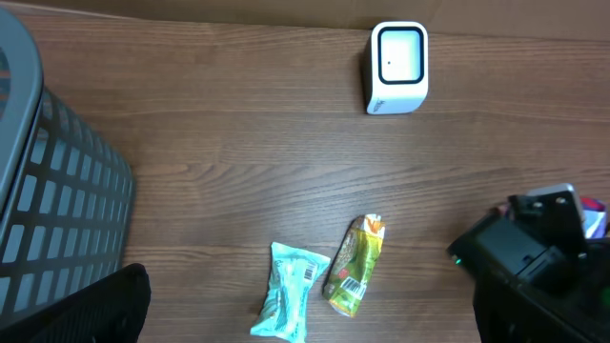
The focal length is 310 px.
In the wrist camera image, does the white barcode scanner need to be moved right or left to be at the teal packet at column 299, row 265?
=> left
is a 0.08 m opening between the fingers too small for the white barcode scanner? Yes or no?
=> yes
The teal packet at column 299, row 265 is the goal: which vertical direction on screen gets the white barcode scanner there?
=> down
